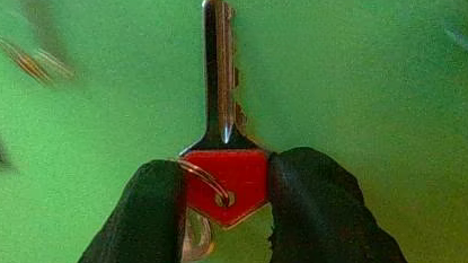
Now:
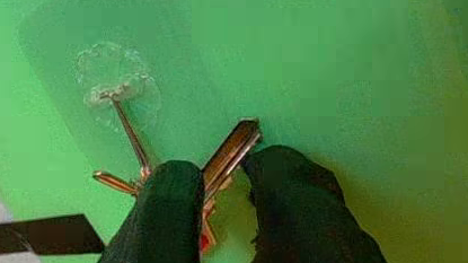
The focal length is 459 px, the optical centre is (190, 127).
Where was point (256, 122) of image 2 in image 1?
moved
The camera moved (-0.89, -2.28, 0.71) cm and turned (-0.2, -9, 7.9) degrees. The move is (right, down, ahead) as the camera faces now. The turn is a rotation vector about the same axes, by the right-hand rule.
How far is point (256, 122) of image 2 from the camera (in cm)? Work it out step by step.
Match in image 1: it moved, so can't triangulate
Estimated depth ≈ 10.0 cm
